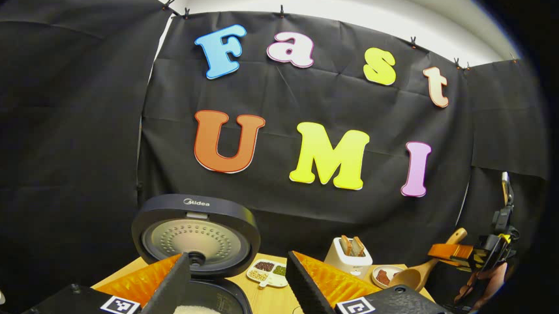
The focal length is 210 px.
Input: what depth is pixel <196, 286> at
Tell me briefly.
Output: The estimated depth of pixel <196, 286> from the camera is 333 millimetres.
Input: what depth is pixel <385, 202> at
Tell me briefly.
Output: The range from the camera to pixel <385, 202> is 852 millimetres.
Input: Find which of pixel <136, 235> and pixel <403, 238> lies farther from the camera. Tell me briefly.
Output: Ranking pixel <136, 235> and pixel <403, 238> by depth, the farther comes out as pixel <403, 238>.
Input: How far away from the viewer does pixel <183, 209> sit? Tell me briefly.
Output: Pixel <183, 209> sits 250 millimetres from the camera.
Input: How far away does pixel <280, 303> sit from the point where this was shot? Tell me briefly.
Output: The camera sees pixel <280, 303> at a depth of 454 millimetres.
